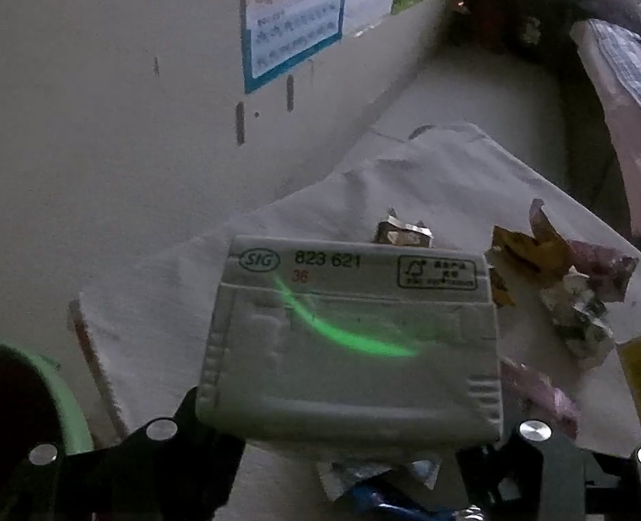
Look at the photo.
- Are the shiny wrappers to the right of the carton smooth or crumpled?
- The wrappers are crumpled.
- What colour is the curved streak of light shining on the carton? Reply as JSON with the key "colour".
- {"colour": "green"}
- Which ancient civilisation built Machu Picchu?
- The Inca
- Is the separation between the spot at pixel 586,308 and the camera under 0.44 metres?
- yes
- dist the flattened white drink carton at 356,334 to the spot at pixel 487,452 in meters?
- ~0.036 metres
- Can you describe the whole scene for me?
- A white carton with small printed markings is between two black gripper fingers, above a pale, slightly wrinkled surface. Crumpled shiny wrappers lie around it, and a plain light wall with printed paper on it is in the background. The lighting is dim, apart from a bright streak of light on the carton.
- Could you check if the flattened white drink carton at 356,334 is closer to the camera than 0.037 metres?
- no
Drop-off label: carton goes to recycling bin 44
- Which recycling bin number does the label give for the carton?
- The label says the carton goes to recycling bin 44.
